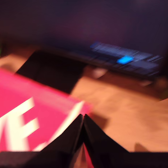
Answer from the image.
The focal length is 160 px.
<question>Which has the larger distance to the camera, the spot at x=91, y=88 or the lid near x=9, y=108?</question>
<answer>the spot at x=91, y=88</answer>
<question>How much further away from here is the spot at x=130, y=79 than the spot at x=163, y=117? Give it in centimeters.</question>
<answer>7.6cm</answer>
<question>I want to know how far the spot at x=130, y=79 is from the spot at x=163, y=117. Give it in centimeters.</question>
<answer>13.4cm</answer>
